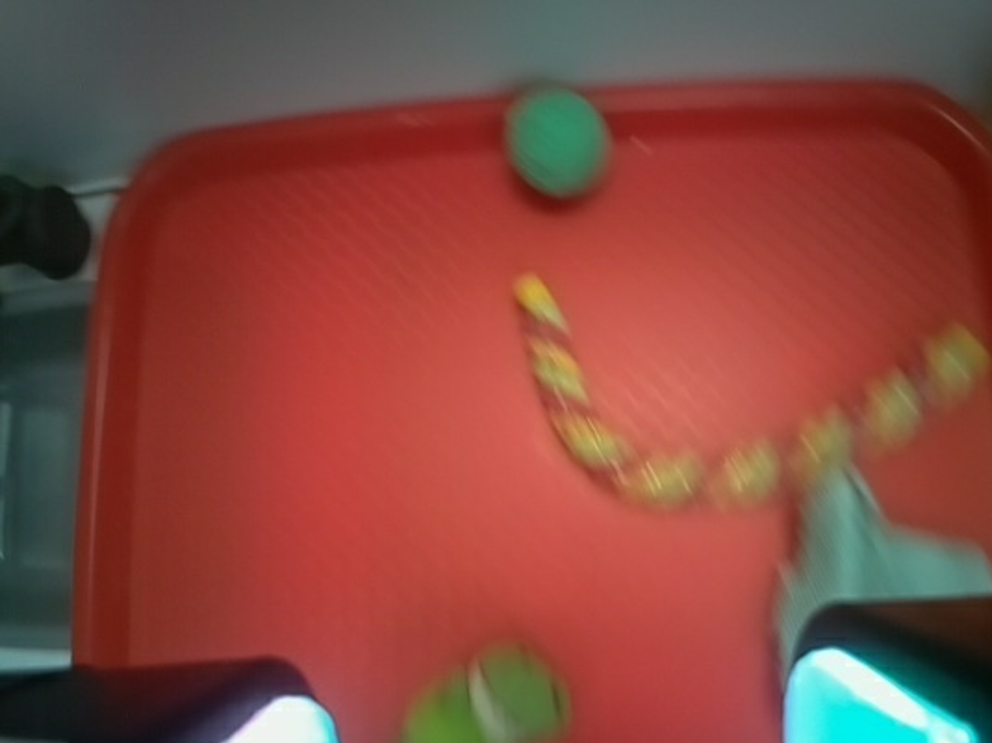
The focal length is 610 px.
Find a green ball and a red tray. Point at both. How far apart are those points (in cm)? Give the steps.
Green ball: at (559, 138), depth ≈ 26.9 cm
Red tray: at (330, 482), depth ≈ 27.9 cm
Gap in the image plane ≈ 18.6 cm
Depth gap = 27.9 − 26.9 = 1.0 cm
Total distance = √(gap in the image plane² + depth gap²) = √(18.6² + 1.0²) = 18.6 cm
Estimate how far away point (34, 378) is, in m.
0.315
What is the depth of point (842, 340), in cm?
27.0
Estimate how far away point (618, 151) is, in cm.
28.9
